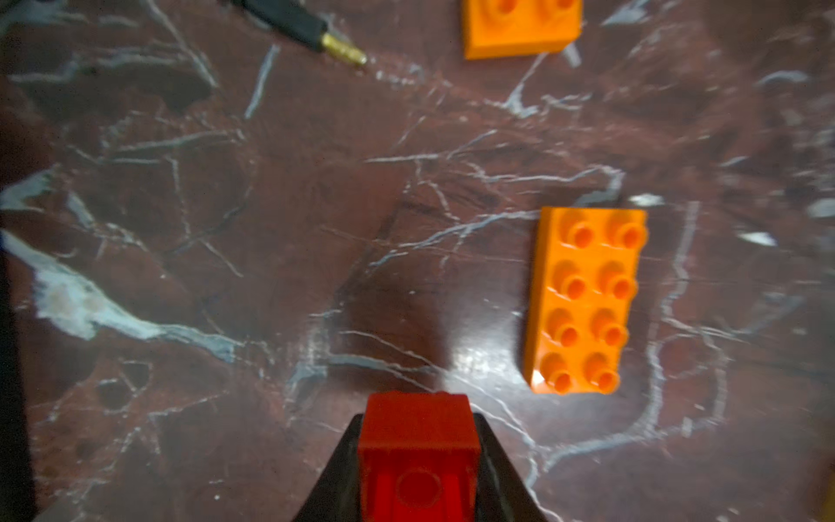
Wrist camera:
the orange oblong brick at pixel (586,299) maximum length: 6.0cm
the orange oblong brick at pixel (586,299) width: 3.5cm
farther from lens, the small red brick at pixel (418,451) or the orange oblong brick at pixel (586,299): the orange oblong brick
